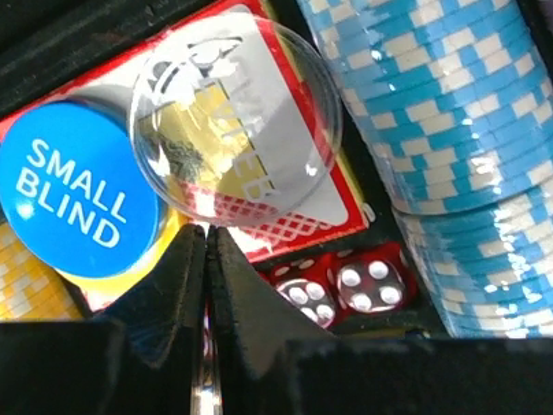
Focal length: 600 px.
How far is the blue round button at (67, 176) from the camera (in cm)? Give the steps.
True size ≈ 4.9 cm
Edge pixels: (34, 110), (116, 274)
Size in pixels = √((116 - 34)² + (274 - 110)²) = 183 px
Distance = focal length · true size / size in pixels = 600 · 4.9 / 183 = 16.1 cm
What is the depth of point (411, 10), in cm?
10.8
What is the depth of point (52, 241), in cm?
16.3
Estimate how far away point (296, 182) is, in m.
0.148
